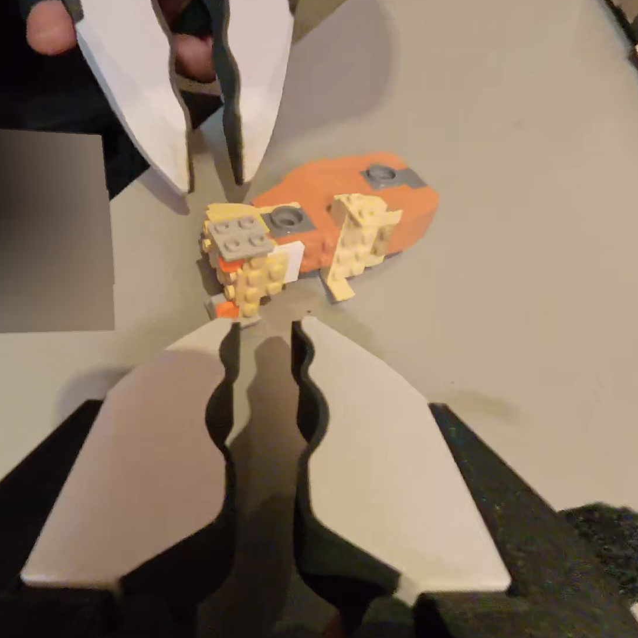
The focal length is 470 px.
[request] what's the gap in depth from the spot at <105, 604> to the spot at <492, 101>
[reply] ~217 mm
[request] What is the distance between the spot at <587, 295> and the spot at <341, 98>, measured point to point?
[reply] ~148 mm
[request] In this picture, how far from the camera is the spot at <341, 98>?
[reply] ~239 mm
[request] Has the spot at <429, 421> got more than 56 mm of space between it and the camera? Answer yes or no.
[reply] yes
[request] Distance, the spot at <429, 421> to the spot at <487, 172>?
[reply] ~191 mm
